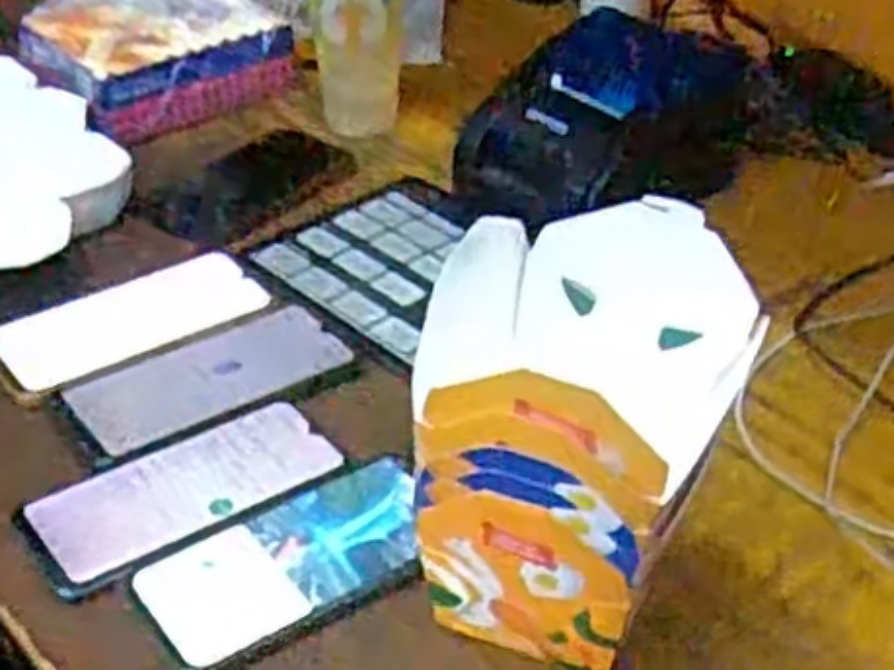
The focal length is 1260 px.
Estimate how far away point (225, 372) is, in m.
0.723
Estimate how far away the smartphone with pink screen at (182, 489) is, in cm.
65.5
